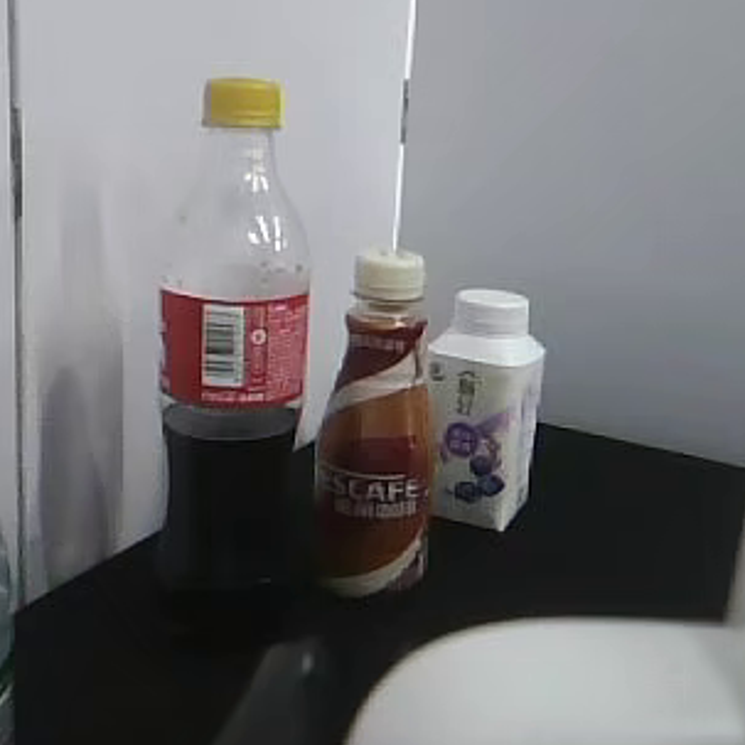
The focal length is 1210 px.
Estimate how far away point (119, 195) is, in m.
0.57
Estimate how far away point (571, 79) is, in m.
0.82
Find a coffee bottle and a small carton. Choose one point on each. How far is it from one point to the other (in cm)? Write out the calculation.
Coffee bottle: at (377, 441), depth ≈ 56.2 cm
Small carton: at (483, 411), depth ≈ 66.0 cm
Difference across the image ≈ 6.3 cm
Depth difference = 66.0 − 56.2 = 9.8 cm
Total distance = √(difference across the image² + depth difference²) = √(6.3² + 9.8²) = 11.7 cm
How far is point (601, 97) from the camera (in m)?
0.81
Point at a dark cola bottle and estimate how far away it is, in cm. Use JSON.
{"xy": [234, 355], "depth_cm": 48.6}
